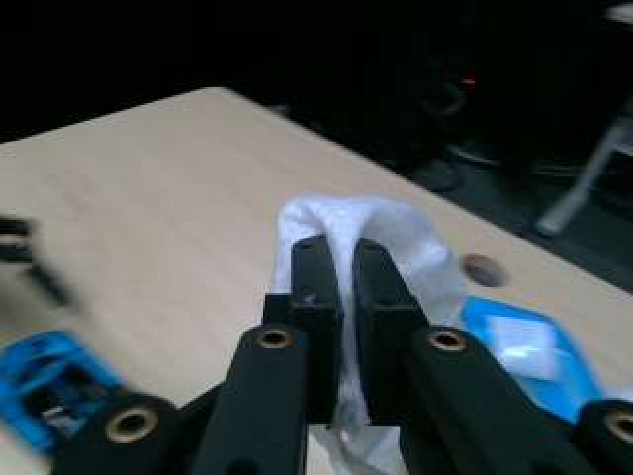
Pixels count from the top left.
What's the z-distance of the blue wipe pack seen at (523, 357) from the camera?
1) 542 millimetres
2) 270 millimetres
2)
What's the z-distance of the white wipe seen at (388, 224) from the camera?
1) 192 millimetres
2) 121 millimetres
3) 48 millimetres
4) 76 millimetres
2)
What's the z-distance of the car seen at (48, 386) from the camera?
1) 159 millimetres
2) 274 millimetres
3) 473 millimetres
2)
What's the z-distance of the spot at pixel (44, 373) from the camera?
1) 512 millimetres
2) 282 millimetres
2)
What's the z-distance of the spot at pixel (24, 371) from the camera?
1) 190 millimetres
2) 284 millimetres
2)
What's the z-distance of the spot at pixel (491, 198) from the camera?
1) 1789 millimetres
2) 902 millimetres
1)
